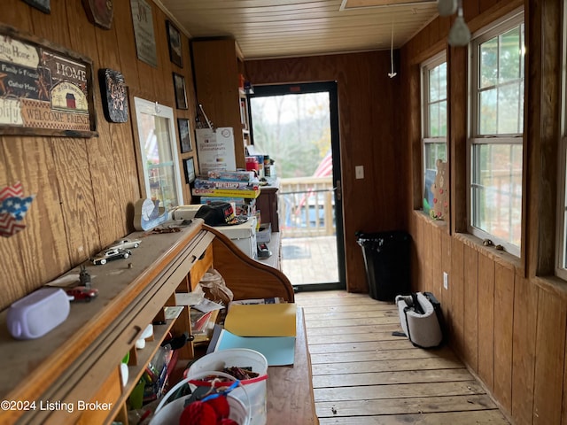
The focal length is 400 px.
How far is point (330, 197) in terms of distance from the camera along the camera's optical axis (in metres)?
4.36

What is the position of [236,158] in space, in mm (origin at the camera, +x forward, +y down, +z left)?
(3023, -400, 347)

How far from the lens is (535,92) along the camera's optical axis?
1.70 metres

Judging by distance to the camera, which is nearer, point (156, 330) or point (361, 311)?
point (156, 330)

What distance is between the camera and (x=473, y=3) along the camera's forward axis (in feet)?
7.28

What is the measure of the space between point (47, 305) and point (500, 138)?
222 cm

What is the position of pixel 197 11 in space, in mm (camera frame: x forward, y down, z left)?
(2312, -1151, 493)

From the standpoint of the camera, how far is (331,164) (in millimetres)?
4062

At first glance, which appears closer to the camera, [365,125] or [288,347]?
[288,347]

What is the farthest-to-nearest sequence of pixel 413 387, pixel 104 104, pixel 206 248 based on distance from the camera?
pixel 413 387 → pixel 206 248 → pixel 104 104

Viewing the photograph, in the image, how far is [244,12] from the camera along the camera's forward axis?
7.84ft

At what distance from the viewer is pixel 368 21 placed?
9.11 feet

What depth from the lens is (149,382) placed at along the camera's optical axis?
3.88ft

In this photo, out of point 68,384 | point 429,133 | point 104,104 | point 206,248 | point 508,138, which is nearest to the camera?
point 68,384

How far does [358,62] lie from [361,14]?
116 cm

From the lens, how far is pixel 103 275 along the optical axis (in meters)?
0.98

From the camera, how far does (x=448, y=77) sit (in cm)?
264

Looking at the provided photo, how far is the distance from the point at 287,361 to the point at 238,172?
5.04 ft

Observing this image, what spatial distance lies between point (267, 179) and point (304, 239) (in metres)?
1.48

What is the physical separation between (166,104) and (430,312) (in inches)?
87.7

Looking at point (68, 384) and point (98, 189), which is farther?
point (98, 189)

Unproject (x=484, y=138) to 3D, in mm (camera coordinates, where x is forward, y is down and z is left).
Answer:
(2357, -431, -1168)

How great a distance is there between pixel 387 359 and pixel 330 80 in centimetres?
247
